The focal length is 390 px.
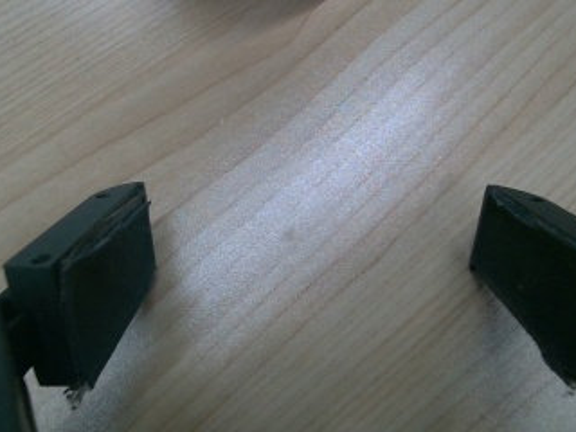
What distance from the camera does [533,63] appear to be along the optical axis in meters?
0.123

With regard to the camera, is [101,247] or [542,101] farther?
[542,101]

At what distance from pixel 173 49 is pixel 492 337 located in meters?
0.122

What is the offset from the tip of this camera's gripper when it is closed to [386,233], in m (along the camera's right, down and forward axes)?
(0.016, 0.003, -0.007)

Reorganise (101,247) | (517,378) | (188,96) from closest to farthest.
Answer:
(101,247) < (517,378) < (188,96)

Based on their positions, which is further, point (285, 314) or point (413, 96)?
point (413, 96)

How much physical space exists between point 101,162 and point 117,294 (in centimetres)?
5.0

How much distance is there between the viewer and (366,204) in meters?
0.107

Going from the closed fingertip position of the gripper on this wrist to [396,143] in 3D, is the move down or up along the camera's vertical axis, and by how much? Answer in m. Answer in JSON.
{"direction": "up", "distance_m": 0.023}

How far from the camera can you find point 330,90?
0.387 feet

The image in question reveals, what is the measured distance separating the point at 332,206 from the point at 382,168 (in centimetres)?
1.9

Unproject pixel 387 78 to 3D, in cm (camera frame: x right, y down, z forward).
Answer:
(3.1, -4.2, 12.0)

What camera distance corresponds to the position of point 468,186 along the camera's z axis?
0.358 feet

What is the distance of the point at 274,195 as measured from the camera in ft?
0.351

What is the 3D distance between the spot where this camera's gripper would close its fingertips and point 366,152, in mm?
24

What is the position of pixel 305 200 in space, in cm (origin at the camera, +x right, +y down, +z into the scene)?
(0.5, -0.4, 10.7)

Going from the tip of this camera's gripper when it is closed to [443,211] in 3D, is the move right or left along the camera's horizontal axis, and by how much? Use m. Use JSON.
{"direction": "right", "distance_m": 0.033}

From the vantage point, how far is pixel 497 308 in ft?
0.324

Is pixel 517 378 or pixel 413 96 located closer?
pixel 517 378

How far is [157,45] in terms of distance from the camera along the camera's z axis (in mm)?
122

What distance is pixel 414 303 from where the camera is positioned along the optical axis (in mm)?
99

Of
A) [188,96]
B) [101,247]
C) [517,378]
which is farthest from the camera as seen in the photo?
[188,96]

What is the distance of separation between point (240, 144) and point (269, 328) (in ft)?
0.168

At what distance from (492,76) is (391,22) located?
0.036 meters

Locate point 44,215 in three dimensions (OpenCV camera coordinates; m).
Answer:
(-0.065, 0.000, 0.104)

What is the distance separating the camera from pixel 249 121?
4.49 inches

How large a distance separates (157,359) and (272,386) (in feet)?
0.093
